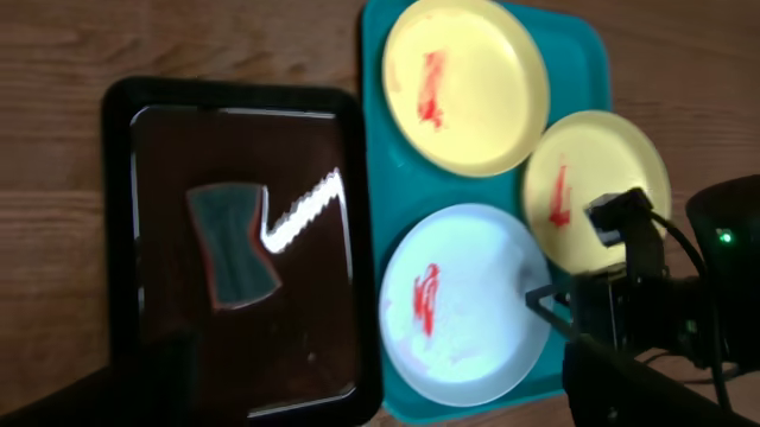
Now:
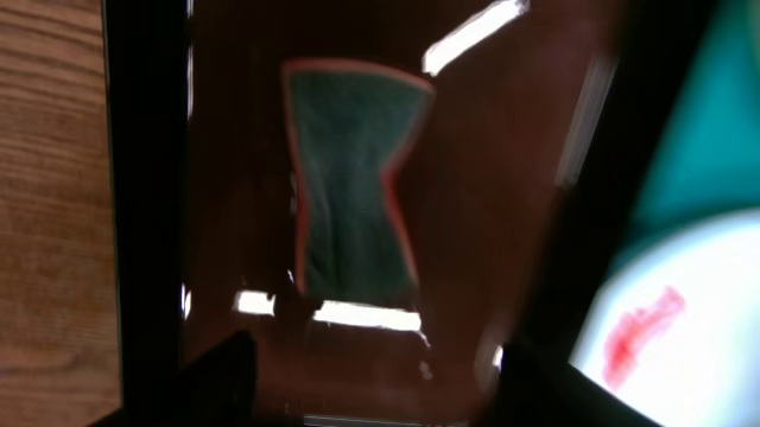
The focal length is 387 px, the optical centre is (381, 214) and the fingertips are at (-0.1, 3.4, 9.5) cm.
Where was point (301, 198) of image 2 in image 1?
[206, 256]
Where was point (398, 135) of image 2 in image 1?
[251, 211]
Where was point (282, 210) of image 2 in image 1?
[197, 266]
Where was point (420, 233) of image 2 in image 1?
[276, 258]
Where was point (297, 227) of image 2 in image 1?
[207, 272]
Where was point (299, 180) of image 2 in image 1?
[203, 246]
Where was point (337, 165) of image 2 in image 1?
[222, 229]
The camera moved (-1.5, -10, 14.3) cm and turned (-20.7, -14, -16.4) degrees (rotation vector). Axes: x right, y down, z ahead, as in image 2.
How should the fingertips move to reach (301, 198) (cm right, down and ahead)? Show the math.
In image 1: (206, 256)
Lens distortion: small
With the camera's turn undone = (206, 256) rotated by (20.7, 14, 16.4) degrees = (320, 80)
Parallax in y = 80 - 198 = -118 px
Pixels from centre = 80 - 214 = -134 px
Depth = (focal length · move down - pixels from centre · move ahead) / parallax = (387 · (-10) - (-134) · 14.3) / (-118) = (-3870 - (-1916.2)) / (-118) = -1953.8 / (-118) = 16.6 cm
Right of the camera = (x - centre x) · depth / focal length = (301 - 381) · 16.6 / 387 = -3.4 cm
Down from the camera = (y - centre y) · depth / focal length = (198 - 214) · 16.6 / 387 = -0.7 cm
Offset = (right, down, depth) - fingertips = (-3.4, -0.7, 16.6) - (-0.1, 3.4, 9.5) = (-3.3, -4.1, 7.1) cm
Between the fingers? no
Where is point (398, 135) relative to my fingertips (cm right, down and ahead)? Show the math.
In image 1: (251, 211)
Lens distortion: small
With the camera's turn undone = (251, 211) rotated by (20.7, 14, 16.4) degrees = (370, 44)
Parallax in y = 44 - 135 = -91 px
Pixels from centre = 44 - 214 = -170 px
Depth = (focal length · move down - pixels from centre · move ahead) / parallax = (387 · (-10) - (-170) · 14.3) / (-91) = (-3870 - (-2431)) / (-91) = -1439 / (-91) = 15.8 cm
Right of the camera = (x - centre x) · depth / focal length = (398 - 381) · 15.8 / 387 = 0.7 cm
Down from the camera = (y - centre y) · depth / focal length = (135 - 214) · 15.8 / 387 = -3.2 cm
Offset = (right, down, depth) - fingertips = (0.7, -3.2, 15.8) - (-0.1, 3.4, 9.5) = (0.8, -6.6, 6.3) cm
Between the fingers? no
